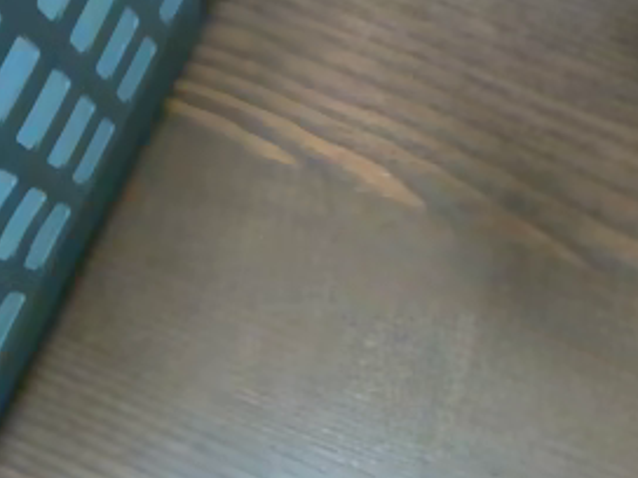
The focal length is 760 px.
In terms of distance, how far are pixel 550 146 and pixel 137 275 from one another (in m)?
0.194

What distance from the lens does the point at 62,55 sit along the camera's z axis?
271 millimetres

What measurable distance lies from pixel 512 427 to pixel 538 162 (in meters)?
0.120

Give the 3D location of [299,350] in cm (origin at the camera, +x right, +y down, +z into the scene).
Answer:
(-0.8, 4.9, 34.0)

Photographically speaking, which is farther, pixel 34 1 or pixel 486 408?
pixel 486 408

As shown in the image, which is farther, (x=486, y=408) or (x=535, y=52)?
(x=535, y=52)

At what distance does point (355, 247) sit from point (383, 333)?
41mm

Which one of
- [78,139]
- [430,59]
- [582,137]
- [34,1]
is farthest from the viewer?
[430,59]

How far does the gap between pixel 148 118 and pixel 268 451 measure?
15.6 cm

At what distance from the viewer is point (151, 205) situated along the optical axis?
370mm

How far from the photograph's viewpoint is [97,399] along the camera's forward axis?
35.3 cm

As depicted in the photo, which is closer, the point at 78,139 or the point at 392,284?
the point at 78,139

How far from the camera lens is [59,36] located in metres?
0.266

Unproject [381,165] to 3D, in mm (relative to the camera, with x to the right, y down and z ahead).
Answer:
(29, -34, 353)

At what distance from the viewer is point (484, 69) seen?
1.164ft

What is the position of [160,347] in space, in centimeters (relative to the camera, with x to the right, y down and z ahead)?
(-6.6, 4.8, 35.3)

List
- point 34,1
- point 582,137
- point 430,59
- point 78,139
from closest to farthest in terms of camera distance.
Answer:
point 34,1
point 78,139
point 582,137
point 430,59

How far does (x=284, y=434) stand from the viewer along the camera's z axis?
1.093ft

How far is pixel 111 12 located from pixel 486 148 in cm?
16.0

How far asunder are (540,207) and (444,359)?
0.267 ft

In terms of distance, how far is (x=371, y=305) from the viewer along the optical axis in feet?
1.112

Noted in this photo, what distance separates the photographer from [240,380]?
34.2cm

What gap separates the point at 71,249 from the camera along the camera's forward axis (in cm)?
34.3
